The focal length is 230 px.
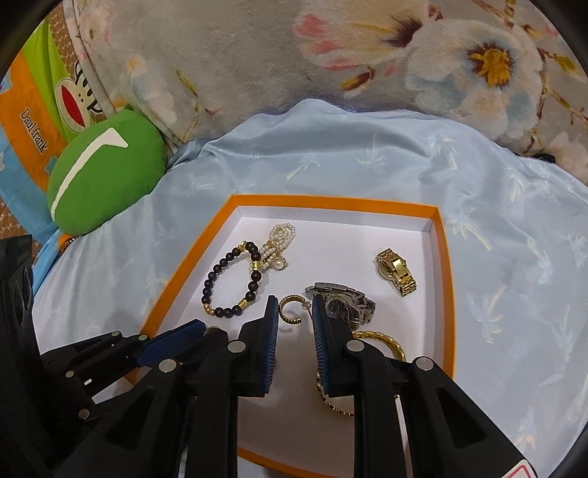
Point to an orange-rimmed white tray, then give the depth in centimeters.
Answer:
[441,235], 15.3 centimeters

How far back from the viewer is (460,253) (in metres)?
0.16

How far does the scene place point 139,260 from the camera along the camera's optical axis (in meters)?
0.24

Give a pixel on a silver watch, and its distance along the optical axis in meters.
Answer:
[346, 303], 0.143 meters

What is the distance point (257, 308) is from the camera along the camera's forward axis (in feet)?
0.57

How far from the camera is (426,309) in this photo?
0.14m

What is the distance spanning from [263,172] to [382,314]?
230mm

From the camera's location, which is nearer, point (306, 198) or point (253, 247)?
point (253, 247)

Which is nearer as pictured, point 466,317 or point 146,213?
point 466,317

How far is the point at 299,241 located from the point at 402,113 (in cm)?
21.5

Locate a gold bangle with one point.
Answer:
[386,340]

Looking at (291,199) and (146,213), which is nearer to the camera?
(291,199)

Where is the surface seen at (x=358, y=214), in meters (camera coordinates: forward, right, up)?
(0.201, 0.058, 0.030)

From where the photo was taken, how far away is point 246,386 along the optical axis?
0.07 metres

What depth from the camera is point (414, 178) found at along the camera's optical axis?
208mm

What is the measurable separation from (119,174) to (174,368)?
18.44 inches

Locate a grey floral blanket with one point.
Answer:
(368, 55)

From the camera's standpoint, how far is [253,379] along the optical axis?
0.07 meters

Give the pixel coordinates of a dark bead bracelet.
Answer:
(230, 283)

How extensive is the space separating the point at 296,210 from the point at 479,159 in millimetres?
218

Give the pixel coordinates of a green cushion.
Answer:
[103,173]

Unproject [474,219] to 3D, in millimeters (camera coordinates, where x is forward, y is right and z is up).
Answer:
(172, 176, 28)

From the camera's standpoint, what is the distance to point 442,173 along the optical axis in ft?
0.64
